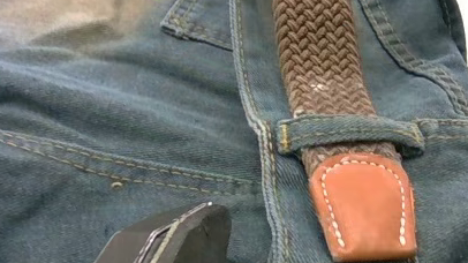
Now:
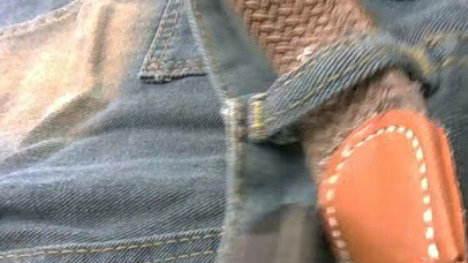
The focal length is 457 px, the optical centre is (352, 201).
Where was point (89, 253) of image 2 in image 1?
[91, 157]
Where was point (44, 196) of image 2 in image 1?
[62, 98]
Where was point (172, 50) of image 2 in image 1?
[194, 14]
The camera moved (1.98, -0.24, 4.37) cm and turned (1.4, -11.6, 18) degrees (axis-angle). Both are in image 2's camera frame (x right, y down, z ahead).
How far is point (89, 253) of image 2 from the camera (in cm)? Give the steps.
Match in image 1: (91, 157)
Lens distortion: small
Without the rotation = (91, 157) rotated by (-1.4, 11.6, -18) degrees = (202, 233)
Shift in x = 202 - 89 = 113 px
Pixels from centre = 202 - 352 = -150 px
Depth = (focal length * move right - pixels from centre * move ahead) / shift = (457 * 1.98 - (-150) * 4.37) / 113 = (904.86 - (-655.5)) / 113 = 1560.36 / 113 = 13.8 cm
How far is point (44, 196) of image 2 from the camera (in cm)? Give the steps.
Match in image 1: (62, 98)
Lens distortion: small
Without the rotation = (62, 98) rotated by (-1.4, 11.6, -18) degrees = (164, 191)
Shift in x = 164 - 44 = 120 px
Pixels from centre = 164 - 352 = -188 px
Depth = (focal length * move right - pixels from centre * move ahead) / shift = (457 * 1.98 - (-188) * 4.37) / 120 = (904.86 - (-821.56)) / 120 = 1726.42 / 120 = 14.4 cm
